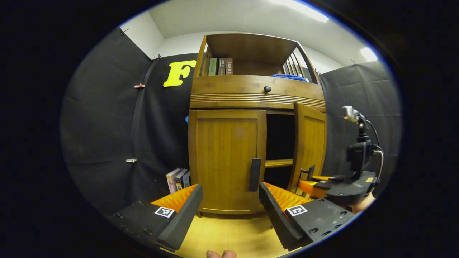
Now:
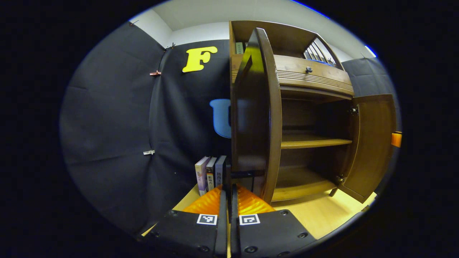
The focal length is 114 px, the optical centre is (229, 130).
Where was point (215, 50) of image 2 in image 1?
[195, 64]
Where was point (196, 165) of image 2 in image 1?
[167, 175]
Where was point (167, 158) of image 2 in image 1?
[147, 166]
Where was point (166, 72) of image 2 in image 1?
[149, 85]
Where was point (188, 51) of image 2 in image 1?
[170, 65]
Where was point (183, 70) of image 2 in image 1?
[163, 84]
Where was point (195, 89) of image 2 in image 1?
[173, 104]
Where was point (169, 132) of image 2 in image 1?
[149, 143]
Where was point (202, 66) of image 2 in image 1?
[181, 81]
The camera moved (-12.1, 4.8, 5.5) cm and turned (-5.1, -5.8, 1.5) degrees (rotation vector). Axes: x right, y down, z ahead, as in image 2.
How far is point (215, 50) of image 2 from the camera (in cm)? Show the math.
Match in image 1: (195, 64)
Lens distortion: too large to triangulate
Depth by eye: about 77.4 cm
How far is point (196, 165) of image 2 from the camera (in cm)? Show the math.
Match in image 1: (167, 175)
Lens distortion: too large to triangulate
Depth by eye: about 53.2 cm
